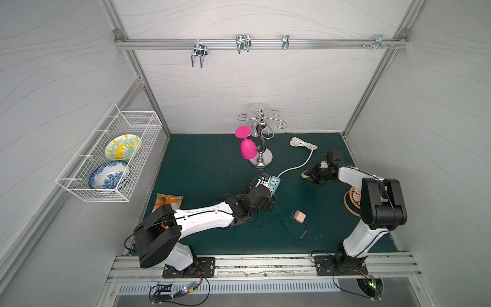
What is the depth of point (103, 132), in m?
0.687
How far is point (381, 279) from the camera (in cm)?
72.5
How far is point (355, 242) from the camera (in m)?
0.607
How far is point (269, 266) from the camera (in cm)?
76.4
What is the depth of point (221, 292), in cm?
69.8
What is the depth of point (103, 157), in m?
0.674
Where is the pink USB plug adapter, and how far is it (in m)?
(298, 215), 0.866 m
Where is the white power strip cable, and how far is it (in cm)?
(294, 141), 115.9 cm
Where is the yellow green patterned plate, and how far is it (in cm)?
(122, 147), 71.7 cm
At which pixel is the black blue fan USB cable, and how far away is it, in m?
(279, 215), 0.885 m
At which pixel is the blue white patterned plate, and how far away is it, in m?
(107, 175), 0.635 m
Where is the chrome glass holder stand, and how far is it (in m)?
(263, 158), 1.120 m
